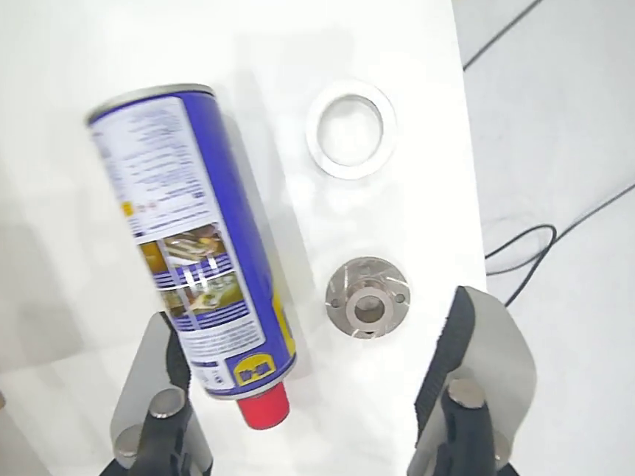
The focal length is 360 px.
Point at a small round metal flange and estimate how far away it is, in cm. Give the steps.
Position in the image: (344, 290)
Endpoints: (325, 298), (410, 298)
Size in pixels = 410 − 325 = 85 px
Real size ≈ 5.6 cm
Distance from the camera = focal length × real size ÷ size in pixels = 360 × 5.6 ÷ 85 = 23.7 cm
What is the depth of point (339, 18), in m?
0.187
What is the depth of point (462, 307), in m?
0.106
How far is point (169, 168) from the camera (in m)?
0.162
